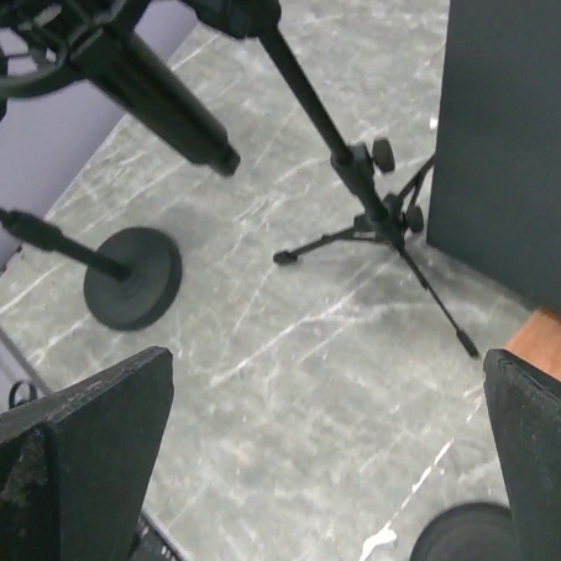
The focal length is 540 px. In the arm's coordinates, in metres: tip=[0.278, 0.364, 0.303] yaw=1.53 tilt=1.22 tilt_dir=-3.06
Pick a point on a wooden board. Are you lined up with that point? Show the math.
Wooden board: at (549, 344)
Going straight down, the gripper lands at: (462, 433)
Error right in the picture: about 0.069 m
Error up in the picture: about 0.062 m
Picture right, in the arm's axes = (cos(yaw), sin(yaw)) = (cos(1.53), sin(1.53)) = (0.041, 0.999)
Picture up, in the arm's axes = (-sin(yaw), cos(yaw)) = (-0.999, 0.041)
Move = error right * picture right + error up * picture up = 0.069 * (0.041, 0.999) + 0.062 * (-0.999, 0.041) = (-0.059, 0.071) m
Target = tip + move = (0.278, 0.364) + (-0.059, 0.071) = (0.219, 0.435) m
Length of the move = sqrt((-0.059)^2 + 0.071^2) = 0.092 m
Lined up (within 0.02 m)? 0.092 >= 0.02, so no
